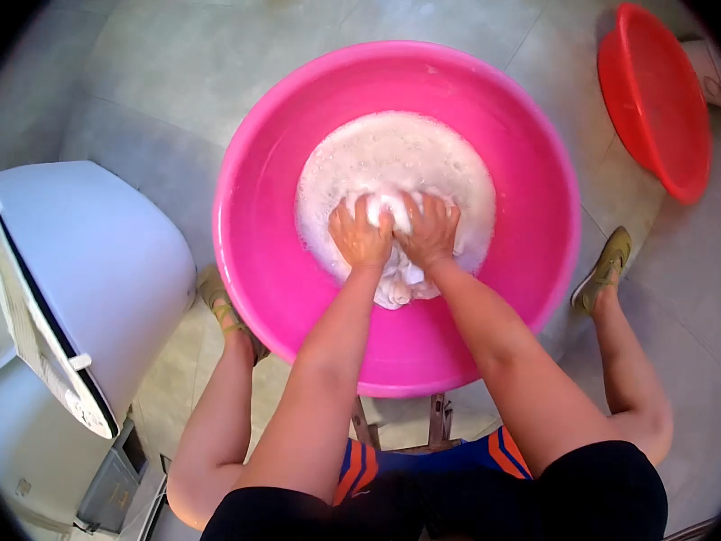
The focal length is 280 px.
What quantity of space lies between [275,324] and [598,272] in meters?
0.703

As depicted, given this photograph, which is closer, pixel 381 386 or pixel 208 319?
pixel 381 386

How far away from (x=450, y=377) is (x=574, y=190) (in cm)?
32.7

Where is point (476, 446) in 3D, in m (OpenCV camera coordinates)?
(0.204, 0.308, 0.381)

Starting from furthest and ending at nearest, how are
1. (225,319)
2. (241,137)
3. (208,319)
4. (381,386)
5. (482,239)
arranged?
(208,319), (225,319), (482,239), (381,386), (241,137)

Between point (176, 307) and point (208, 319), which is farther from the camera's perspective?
point (208, 319)

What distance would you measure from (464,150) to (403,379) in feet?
1.276

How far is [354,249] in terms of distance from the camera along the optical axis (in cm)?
44.7

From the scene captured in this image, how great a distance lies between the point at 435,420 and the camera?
53.0 cm

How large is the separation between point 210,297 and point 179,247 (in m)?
0.129

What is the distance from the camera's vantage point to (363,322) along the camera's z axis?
38.4cm

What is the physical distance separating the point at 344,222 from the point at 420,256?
136 mm

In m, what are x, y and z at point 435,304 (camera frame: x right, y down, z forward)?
(0.146, 0.067, 0.525)

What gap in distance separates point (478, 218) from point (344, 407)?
0.386 meters

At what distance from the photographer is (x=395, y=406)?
2.405 ft

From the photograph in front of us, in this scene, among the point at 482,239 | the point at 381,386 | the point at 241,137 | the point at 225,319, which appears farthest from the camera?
the point at 225,319

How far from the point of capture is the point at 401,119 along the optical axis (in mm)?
398

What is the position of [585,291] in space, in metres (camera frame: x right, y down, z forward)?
(0.538, 0.045, 0.495)

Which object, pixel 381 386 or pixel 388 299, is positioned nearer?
pixel 381 386

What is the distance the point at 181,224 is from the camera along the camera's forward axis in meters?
0.506

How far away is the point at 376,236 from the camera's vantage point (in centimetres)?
43.1

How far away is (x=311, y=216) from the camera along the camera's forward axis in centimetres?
47.9

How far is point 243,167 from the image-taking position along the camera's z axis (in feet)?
0.926
